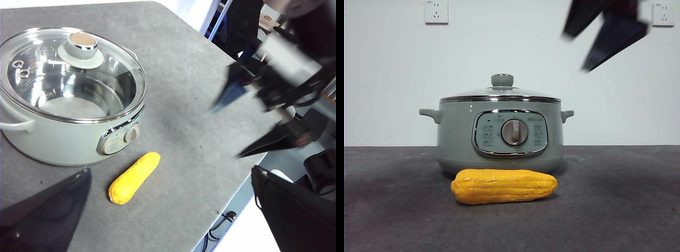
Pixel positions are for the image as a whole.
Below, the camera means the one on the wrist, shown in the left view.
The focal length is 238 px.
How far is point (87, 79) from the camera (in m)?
0.506
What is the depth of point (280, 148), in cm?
32.1
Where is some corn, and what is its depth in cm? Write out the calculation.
Location: (134, 178)
Edge pixels: (126, 170), (142, 183)
Span in pixels = sqrt((142 - 126)**2 + (183 - 170)**2) = 21 px
Actual span ~ 3.7 cm
Distance from the camera = focal length * actual span / span in pixels = 238 * 3.7 / 21 = 41.9 cm
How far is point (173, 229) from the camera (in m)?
0.428
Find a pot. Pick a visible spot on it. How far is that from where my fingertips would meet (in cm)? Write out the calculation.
Where the fingertips would meet: pixel (171, 174), depth ~ 13.3 cm
Pot: pixel (58, 142), depth ~ 35.9 cm
Ahead = object depth - fingertip depth = 35.9 - 13.3 = 22.6 cm
Right of the fingertips ~ -17.0 cm
Down from the fingertips ~ -0.3 cm
Distance = sqrt(ahead**2 + right**2 + down**2) = sqrt(22.6**2 + (-17.0)**2 + (-0.3)**2) = 28.3 cm
